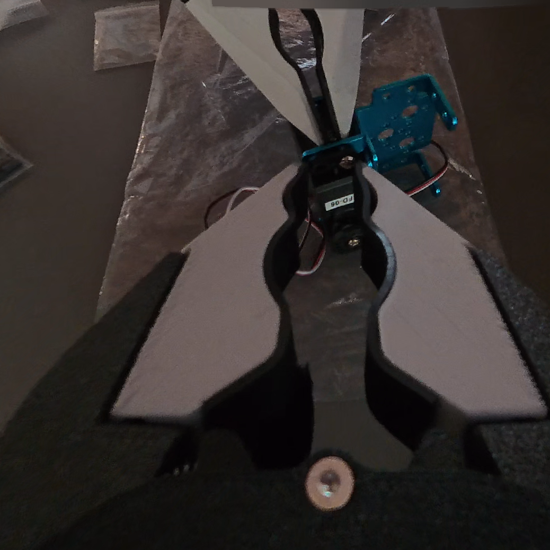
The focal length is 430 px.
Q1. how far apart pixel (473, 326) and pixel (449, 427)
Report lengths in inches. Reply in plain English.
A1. About 0.8 inches apart.

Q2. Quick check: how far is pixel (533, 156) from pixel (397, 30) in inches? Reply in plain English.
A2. Straight line: 4.6 inches.

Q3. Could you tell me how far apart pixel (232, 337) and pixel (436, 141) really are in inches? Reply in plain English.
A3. My estimate is 6.8 inches.

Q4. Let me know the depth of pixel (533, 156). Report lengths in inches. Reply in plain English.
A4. Around 7.7 inches.

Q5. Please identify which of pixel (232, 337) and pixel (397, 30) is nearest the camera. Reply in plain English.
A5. It looks like pixel (232, 337) is nearer.

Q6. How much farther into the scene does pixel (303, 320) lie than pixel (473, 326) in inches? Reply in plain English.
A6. 4.3 inches more distance.

